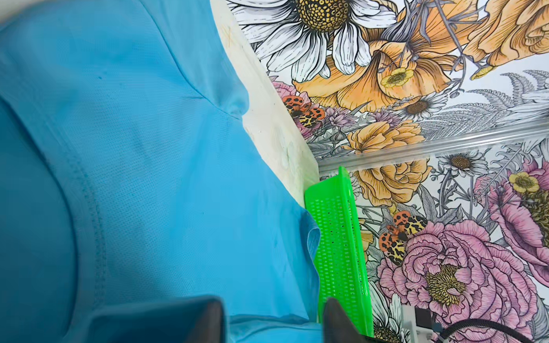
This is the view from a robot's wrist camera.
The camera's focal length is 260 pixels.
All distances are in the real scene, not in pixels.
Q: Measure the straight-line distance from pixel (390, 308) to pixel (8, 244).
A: 840 mm
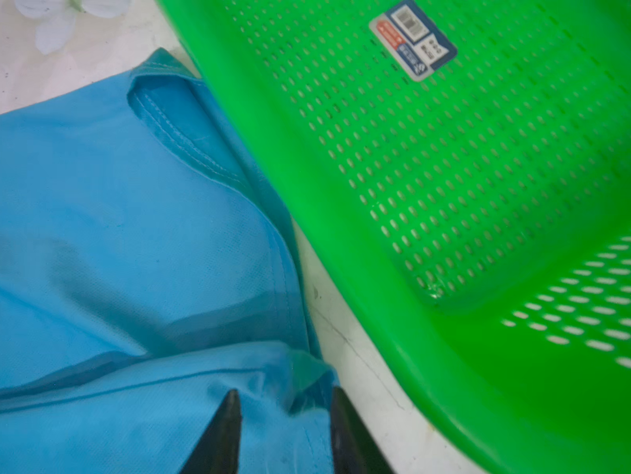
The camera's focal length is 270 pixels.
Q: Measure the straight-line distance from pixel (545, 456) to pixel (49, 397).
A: 230 mm
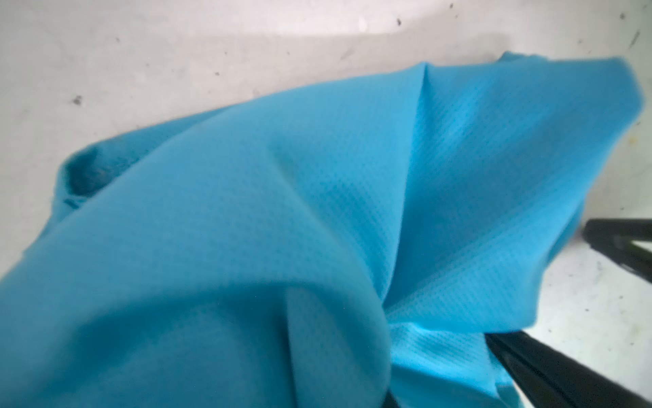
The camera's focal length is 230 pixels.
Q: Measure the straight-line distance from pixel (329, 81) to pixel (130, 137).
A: 73 mm
